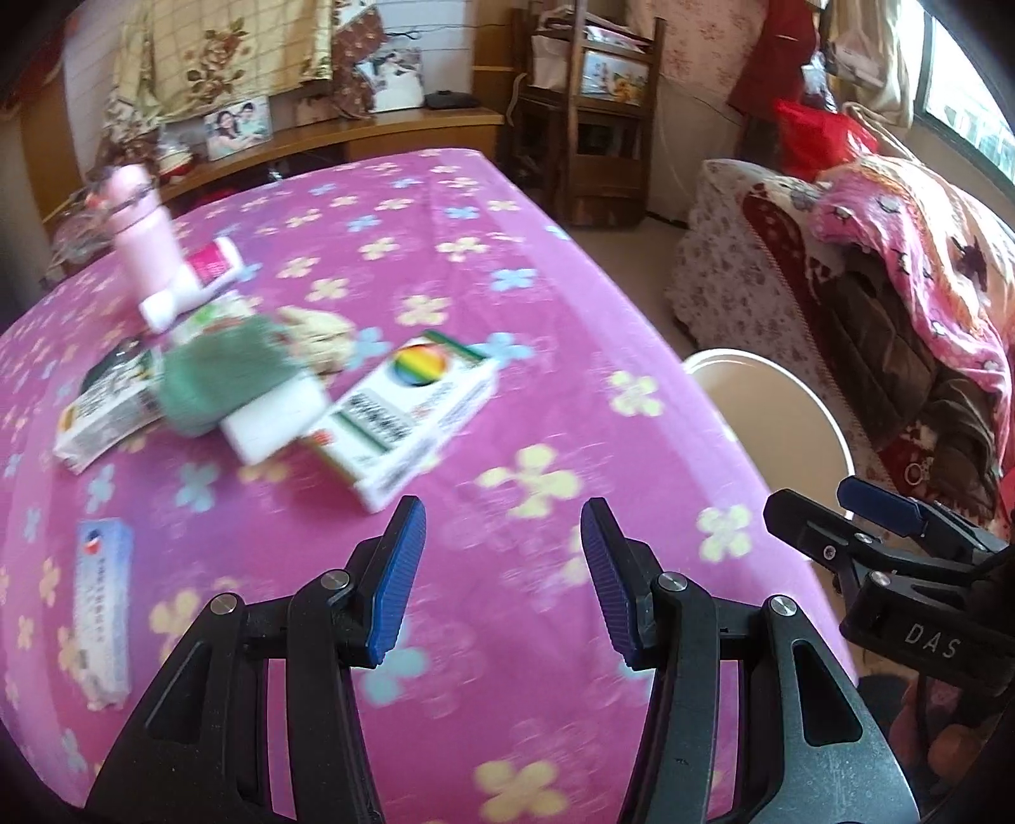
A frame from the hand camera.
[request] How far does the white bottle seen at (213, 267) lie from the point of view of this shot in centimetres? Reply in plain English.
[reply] The depth is 27.2 cm.
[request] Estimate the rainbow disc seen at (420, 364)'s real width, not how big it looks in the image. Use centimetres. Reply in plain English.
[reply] 3.1 cm
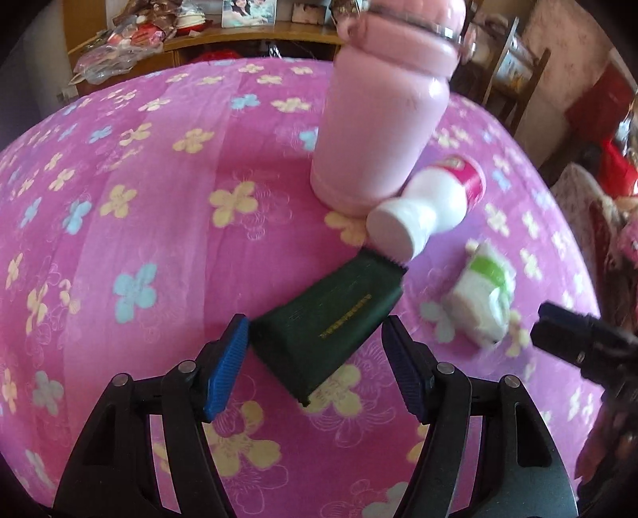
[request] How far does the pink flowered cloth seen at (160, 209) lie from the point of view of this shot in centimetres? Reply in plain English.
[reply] The depth is 15.2 cm.
